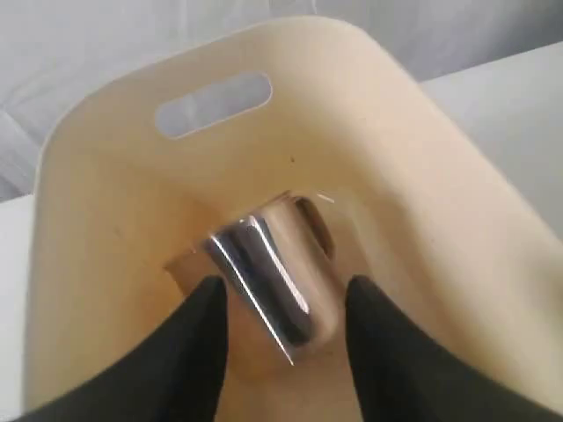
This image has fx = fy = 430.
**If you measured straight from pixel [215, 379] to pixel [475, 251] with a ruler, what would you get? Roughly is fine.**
12 centimetres

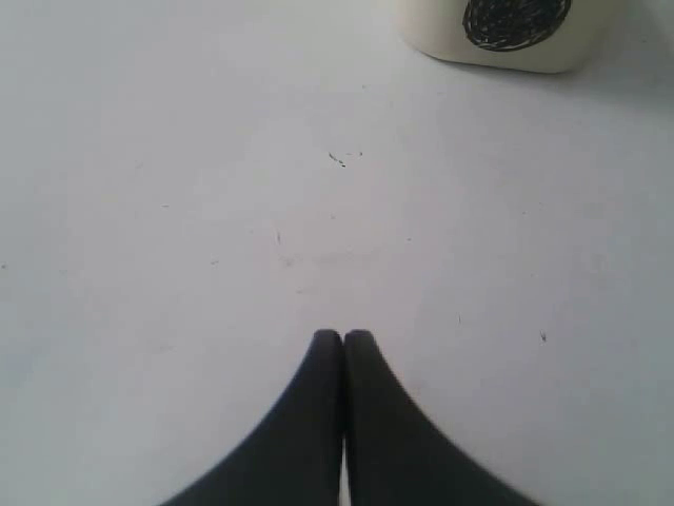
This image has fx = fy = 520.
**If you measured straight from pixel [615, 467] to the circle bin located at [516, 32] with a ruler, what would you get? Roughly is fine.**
27 centimetres

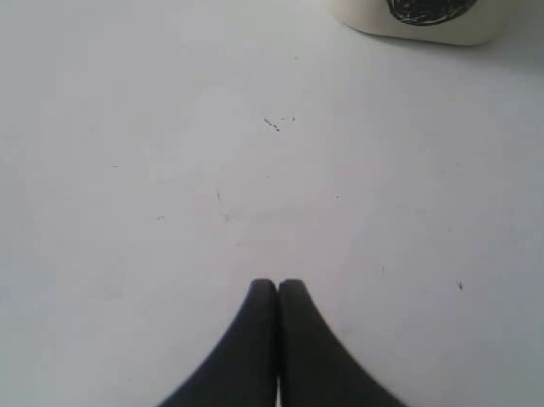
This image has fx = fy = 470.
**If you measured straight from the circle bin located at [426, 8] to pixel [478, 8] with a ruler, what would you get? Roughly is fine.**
4 centimetres

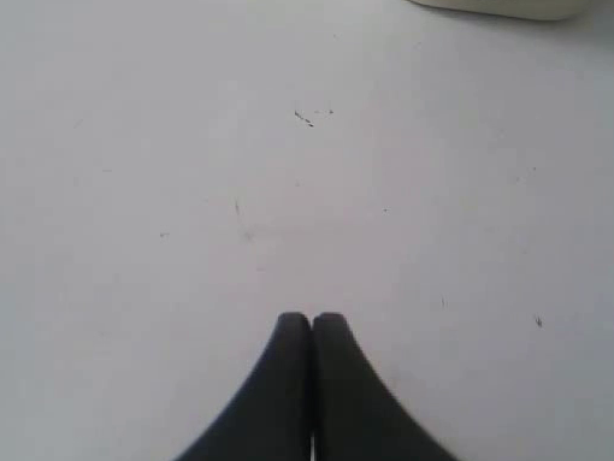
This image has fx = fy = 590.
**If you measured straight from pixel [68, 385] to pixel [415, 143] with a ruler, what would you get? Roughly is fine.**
20 centimetres

